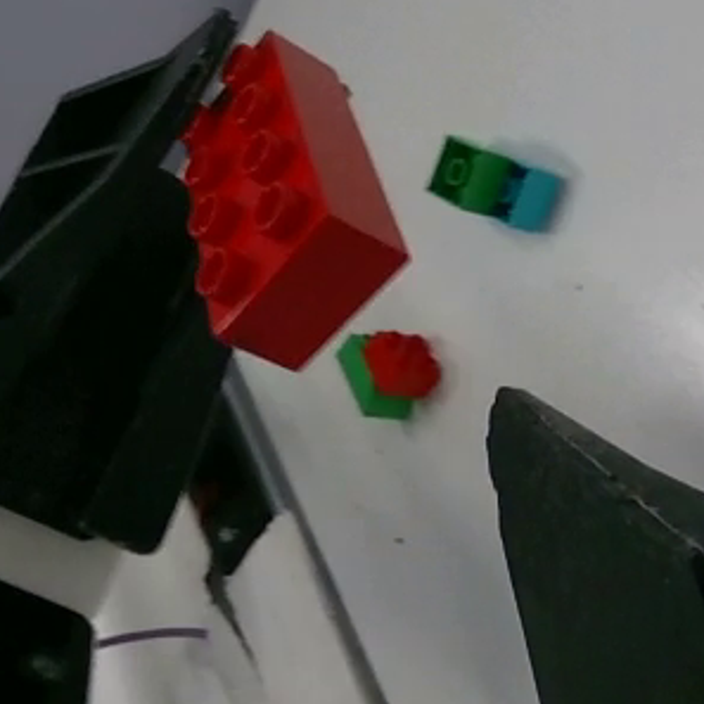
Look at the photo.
The real width of the red lego at pixel (290, 221) is roughly 34 millimetres.
As far as I can tell, the red lego at pixel (290, 221) is 151 millimetres from the camera.
